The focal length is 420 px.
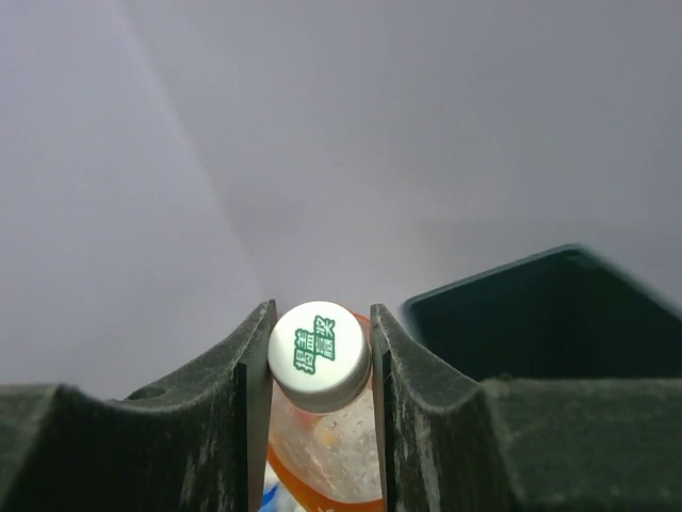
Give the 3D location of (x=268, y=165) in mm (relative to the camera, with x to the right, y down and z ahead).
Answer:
(-159, -194, 869)

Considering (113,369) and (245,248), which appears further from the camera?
(245,248)

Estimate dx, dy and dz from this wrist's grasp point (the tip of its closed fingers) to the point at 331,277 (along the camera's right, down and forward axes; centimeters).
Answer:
(-2.4, 2.5, 84.3)

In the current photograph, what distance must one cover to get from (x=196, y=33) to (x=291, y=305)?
67.7 cm

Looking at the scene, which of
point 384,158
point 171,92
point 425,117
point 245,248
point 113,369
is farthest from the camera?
point 245,248

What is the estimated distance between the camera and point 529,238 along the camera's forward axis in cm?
68.8

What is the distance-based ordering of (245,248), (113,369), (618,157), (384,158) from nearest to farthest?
(618,157)
(384,158)
(113,369)
(245,248)

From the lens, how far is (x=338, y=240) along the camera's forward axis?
2.968 ft

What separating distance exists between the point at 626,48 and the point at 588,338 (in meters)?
0.39

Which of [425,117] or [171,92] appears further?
[171,92]

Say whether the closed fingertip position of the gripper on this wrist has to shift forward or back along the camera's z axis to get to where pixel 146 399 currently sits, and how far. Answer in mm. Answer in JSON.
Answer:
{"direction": "back", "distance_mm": 79}

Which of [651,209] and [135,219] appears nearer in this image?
[651,209]

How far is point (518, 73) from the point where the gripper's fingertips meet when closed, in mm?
533

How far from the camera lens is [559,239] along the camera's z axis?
663 millimetres

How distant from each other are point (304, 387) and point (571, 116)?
1.894 ft

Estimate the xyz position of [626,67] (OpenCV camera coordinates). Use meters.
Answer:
(0.334, -0.227, 0.489)

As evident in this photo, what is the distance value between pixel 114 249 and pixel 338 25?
0.57m

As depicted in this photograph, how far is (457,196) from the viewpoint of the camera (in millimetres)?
703

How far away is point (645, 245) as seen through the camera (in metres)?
0.60

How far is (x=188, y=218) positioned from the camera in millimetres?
940

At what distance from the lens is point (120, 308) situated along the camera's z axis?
0.82 metres

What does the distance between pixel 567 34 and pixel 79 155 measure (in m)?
0.78

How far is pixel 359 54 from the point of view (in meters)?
0.63

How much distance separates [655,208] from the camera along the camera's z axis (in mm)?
566

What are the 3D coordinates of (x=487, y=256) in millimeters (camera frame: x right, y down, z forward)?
(257, -5, 748)

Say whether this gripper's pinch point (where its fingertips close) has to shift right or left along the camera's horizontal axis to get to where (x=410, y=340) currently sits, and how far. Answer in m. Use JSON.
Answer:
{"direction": "right", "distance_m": 0.023}

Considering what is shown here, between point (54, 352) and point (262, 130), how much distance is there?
54.8 cm
